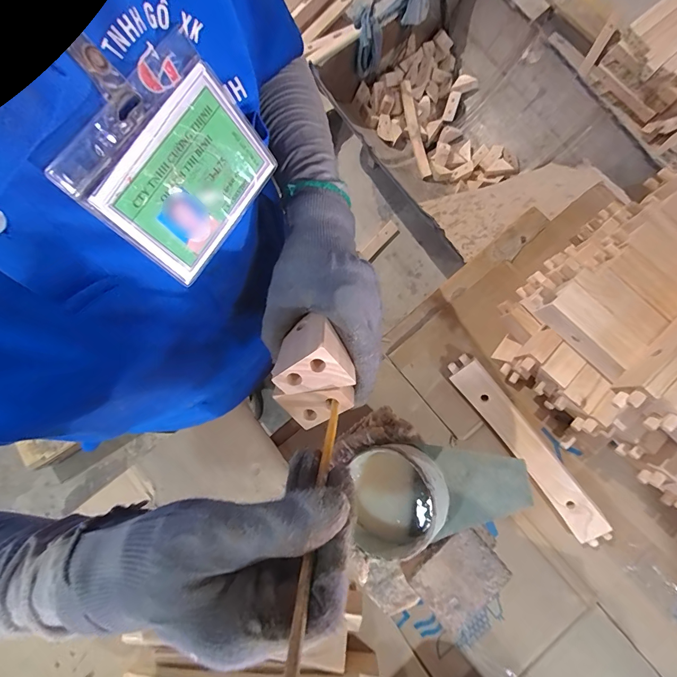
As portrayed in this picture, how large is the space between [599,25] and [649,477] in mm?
1655

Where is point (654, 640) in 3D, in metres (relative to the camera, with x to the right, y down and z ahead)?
(0.376, 0.360, 0.448)

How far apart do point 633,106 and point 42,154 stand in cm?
166.4

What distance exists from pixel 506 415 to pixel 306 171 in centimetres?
37.5

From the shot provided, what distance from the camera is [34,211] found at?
174 millimetres

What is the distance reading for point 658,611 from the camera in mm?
453

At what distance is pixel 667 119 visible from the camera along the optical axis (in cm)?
116.6

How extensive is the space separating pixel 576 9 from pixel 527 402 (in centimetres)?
165.0

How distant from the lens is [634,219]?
396 mm

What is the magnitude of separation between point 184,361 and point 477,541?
0.271 metres

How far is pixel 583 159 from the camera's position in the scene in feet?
3.587

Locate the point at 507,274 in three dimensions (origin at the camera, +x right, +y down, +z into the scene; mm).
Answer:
(237, -90, 526)

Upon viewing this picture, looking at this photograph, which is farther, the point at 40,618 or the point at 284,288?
the point at 284,288

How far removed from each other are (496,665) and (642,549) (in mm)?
228

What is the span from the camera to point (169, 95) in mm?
190

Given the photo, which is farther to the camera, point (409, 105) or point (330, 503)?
point (409, 105)

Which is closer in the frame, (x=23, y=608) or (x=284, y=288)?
(x=23, y=608)

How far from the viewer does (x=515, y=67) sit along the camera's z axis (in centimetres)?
114.3

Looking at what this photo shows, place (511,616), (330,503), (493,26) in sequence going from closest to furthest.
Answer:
(330,503) < (511,616) < (493,26)

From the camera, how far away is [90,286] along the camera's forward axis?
20.4 centimetres

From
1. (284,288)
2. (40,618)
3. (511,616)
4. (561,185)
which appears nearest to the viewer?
(40,618)

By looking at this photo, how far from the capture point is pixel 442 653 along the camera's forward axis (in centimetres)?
45.3

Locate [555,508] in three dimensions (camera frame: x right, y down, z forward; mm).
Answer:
(267, 209, 461)
